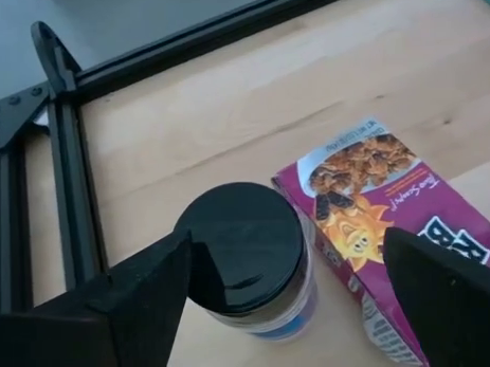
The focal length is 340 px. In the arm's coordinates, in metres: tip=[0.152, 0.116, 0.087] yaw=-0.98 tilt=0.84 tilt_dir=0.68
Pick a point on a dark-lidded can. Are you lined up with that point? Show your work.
Dark-lidded can: pixel (252, 280)
Going straight down, the gripper lands at: (285, 239)
Gap right in the picture ≈ -0.010 m
Gap up in the picture ≈ -0.013 m
Picture right, in the arm's axes = (cos(yaw), sin(yaw)) = (cos(-0.98), sin(-0.98)) = (0.557, -0.830)
Picture up, in the arm's axes = (-sin(yaw), cos(yaw)) = (0.830, 0.557)
Move = gap right · picture right + gap up · picture up = -0.010 · (0.557, -0.830) + (-0.013) · (0.830, 0.557) = (-0.016, 0.001) m
Target = tip + move = (0.152, 0.116) + (-0.016, 0.001) = (0.136, 0.117) m
Distance to move = √((-0.016)² + 0.001²) = 0.016 m
Lined up (within 0.02 m)? 0.016 < 0.02, so yes
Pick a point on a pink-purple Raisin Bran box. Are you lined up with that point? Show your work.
Pink-purple Raisin Bran box: pixel (362, 186)
Going straight down, the gripper lands at: (285, 239)
Gap right in the picture ≈ 0.043 m
Gap up in the picture ≈ 0.050 m
Picture right, in the arm's axes = (cos(yaw), sin(yaw)) = (cos(-0.98), sin(-0.98)) = (0.557, -0.830)
Picture up, in the arm's axes = (-sin(yaw), cos(yaw)) = (0.830, 0.557)
Move = gap right · picture right + gap up · picture up = 0.043 · (0.557, -0.830) + 0.050 · (0.830, 0.557) = (0.065, -0.008) m
Target = tip + move = (0.152, 0.116) + (0.065, -0.008) = (0.217, 0.108) m
Distance to move = √(0.065² + (-0.008)²) = 0.065 m
Lined up (within 0.02 m)? 0.065 ≥ 0.02, so no
